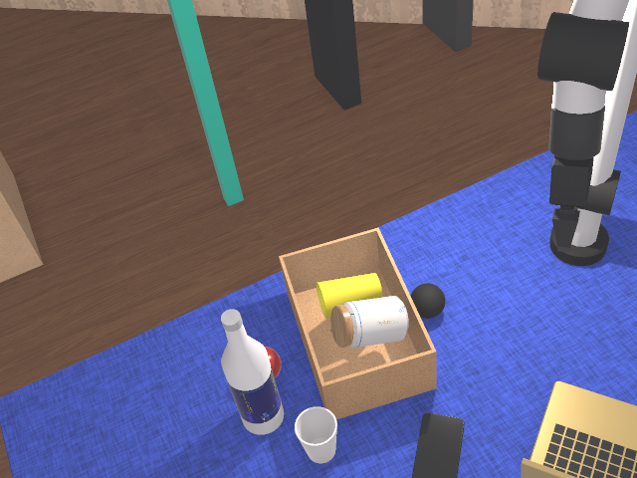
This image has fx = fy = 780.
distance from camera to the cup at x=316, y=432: 4ft.
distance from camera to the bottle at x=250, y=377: 4ft.
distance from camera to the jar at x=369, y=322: 4ft.
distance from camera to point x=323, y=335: 5ft.
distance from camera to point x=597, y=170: 5ft.
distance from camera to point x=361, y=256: 5ft.
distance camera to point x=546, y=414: 4ft.
